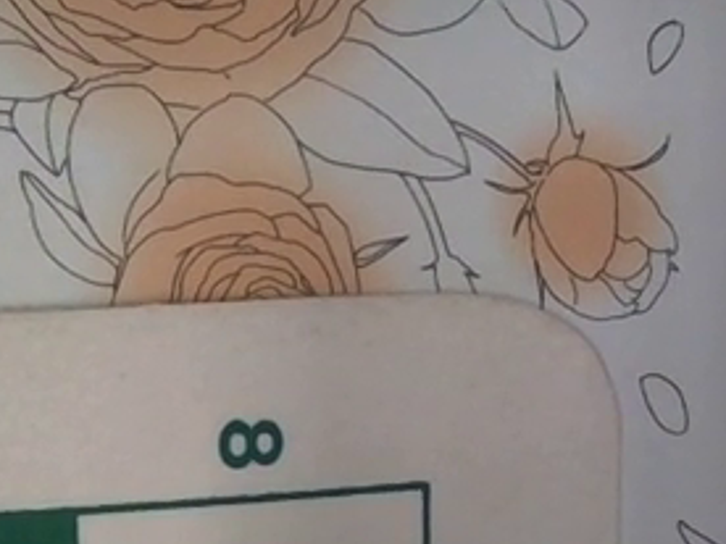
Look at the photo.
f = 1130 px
### How much distance separates the camera from pixel (319, 298)? Use a full sentence.
In this image, the depth of pixel (319, 298) is roughly 11.7 centimetres.

### How far into the scene is pixel (606, 38), counting from the camera? Use a full sentence.
The scene depth at pixel (606, 38) is 12.5 centimetres.

### Depth estimate for pixel (401, 524), please. Use a full sentence.
From the lens, pixel (401, 524) is about 12.0 centimetres away.

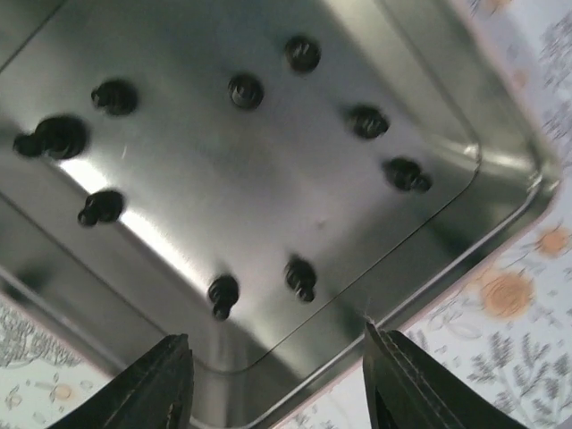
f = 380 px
### How much distance separates the camera from pixel (131, 71)? Use a full sentence.
In this image, the depth of pixel (131, 71) is roughly 16.3 centimetres.

### How far into the scene is pixel (332, 211), counting from the camera? Use a full sentence.
The scene depth at pixel (332, 211) is 19.0 centimetres.

### Depth estimate for pixel (337, 281), please. Use a full sentence.
From the lens, pixel (337, 281) is about 20.0 centimetres away.

